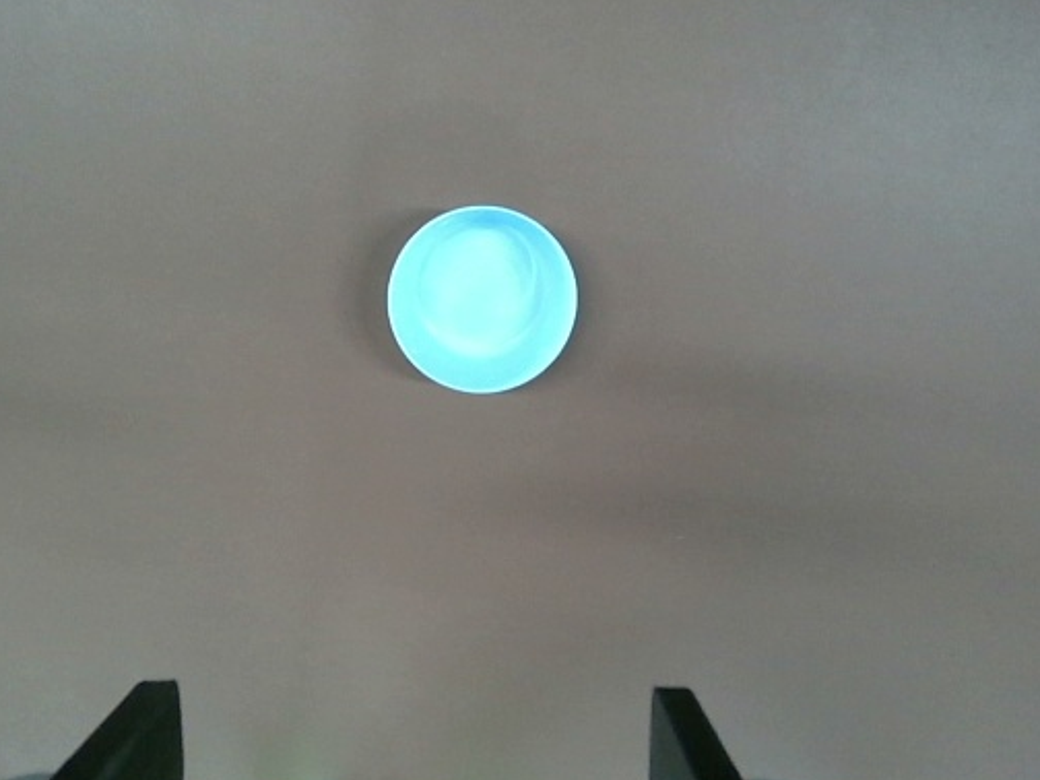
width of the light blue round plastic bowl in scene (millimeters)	122
